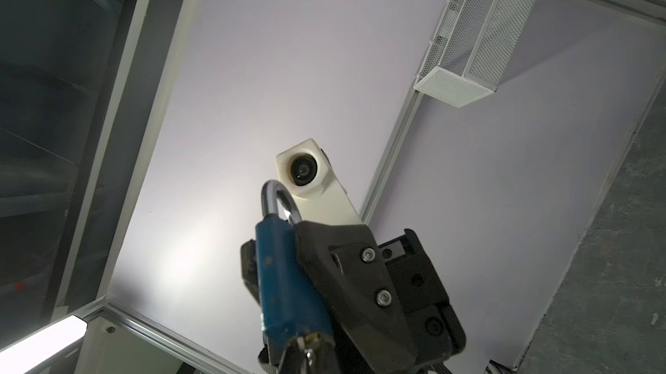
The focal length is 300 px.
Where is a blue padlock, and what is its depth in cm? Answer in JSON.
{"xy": [294, 311], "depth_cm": 9.0}
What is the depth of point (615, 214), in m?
0.509
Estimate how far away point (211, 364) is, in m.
0.726
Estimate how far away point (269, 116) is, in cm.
68.6
